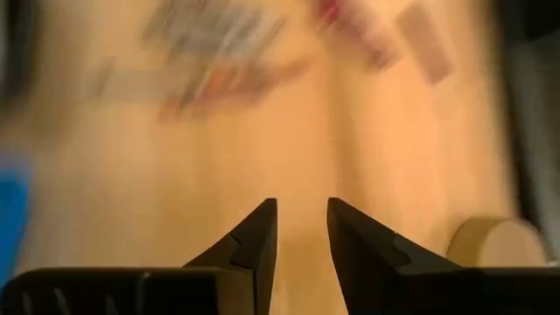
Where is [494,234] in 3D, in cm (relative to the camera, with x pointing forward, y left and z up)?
(28.6, -22.0, -7.6)

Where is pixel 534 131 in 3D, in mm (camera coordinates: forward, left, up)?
(368, -335, 36)

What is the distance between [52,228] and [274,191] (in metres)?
0.145

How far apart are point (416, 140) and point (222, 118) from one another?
0.207 m

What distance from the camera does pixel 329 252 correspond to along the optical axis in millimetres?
241

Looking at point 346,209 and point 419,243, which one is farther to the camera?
point 419,243

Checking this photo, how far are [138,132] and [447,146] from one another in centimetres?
31.5

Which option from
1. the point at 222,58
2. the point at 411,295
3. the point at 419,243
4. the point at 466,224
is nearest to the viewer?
the point at 411,295

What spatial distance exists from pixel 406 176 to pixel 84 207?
0.275 meters

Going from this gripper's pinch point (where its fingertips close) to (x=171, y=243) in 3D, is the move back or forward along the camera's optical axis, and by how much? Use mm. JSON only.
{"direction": "forward", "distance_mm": 83}

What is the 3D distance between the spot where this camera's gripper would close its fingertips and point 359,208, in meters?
0.165

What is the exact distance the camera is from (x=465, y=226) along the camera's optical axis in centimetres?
31.1

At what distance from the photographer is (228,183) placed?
0.213 metres

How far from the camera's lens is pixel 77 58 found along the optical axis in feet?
0.597

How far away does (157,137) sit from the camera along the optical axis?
19.6 cm

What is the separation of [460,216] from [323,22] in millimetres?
257

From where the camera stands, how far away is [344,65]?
0.892ft

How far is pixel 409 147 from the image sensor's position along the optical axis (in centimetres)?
29.6

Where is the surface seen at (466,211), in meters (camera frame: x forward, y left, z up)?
(0.321, -0.214, -0.059)

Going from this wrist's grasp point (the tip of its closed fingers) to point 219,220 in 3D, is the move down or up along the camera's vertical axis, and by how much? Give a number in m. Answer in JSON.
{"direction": "down", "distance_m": 0.026}

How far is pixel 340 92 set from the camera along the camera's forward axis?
267 millimetres

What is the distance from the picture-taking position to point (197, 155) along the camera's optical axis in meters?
0.206

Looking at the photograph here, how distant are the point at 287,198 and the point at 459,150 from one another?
23.0 centimetres

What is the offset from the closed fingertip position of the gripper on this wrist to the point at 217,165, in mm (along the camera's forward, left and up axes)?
(102, 56, 14)

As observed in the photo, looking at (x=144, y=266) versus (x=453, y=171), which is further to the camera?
(x=453, y=171)

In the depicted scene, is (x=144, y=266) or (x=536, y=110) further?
(x=536, y=110)

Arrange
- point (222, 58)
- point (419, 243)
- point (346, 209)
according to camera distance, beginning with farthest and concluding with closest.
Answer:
point (419, 243) > point (222, 58) > point (346, 209)
